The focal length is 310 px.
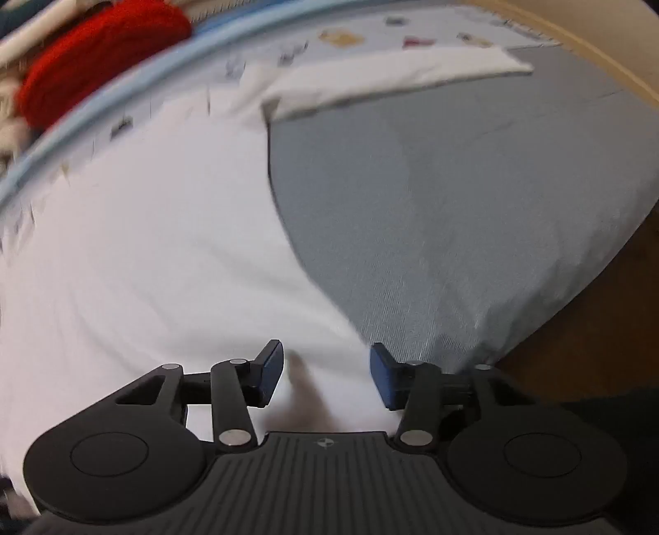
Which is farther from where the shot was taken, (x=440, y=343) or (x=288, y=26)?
(x=288, y=26)

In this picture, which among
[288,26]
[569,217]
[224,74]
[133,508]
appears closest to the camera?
[133,508]

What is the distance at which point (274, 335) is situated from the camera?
0.618 feet

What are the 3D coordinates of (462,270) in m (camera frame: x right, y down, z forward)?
(0.092, -0.005, 0.196)

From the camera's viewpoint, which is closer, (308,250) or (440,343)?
(440,343)

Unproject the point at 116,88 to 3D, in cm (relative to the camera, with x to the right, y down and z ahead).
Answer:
(-54.2, -48.6, 54.5)

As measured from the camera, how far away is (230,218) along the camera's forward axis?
251 mm

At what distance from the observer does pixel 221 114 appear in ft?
1.17

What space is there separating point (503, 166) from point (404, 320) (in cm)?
18.0

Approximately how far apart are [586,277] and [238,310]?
0.871 ft

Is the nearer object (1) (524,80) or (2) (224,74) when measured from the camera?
(1) (524,80)

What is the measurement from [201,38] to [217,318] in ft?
2.64

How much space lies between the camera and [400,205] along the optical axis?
9.07 inches

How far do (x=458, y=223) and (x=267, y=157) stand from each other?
0.19 m

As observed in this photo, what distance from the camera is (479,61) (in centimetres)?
35.2

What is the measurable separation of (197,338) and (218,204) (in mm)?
127

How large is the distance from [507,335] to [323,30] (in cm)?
64.5

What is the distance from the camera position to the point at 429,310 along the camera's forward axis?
186 mm

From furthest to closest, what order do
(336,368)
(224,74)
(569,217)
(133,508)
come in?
1. (224,74)
2. (569,217)
3. (336,368)
4. (133,508)

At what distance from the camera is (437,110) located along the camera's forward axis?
11.38 inches

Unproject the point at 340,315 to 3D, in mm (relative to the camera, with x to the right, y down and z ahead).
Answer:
(8, 24, 190)

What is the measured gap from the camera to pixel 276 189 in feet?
0.86

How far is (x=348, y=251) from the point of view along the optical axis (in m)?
0.22
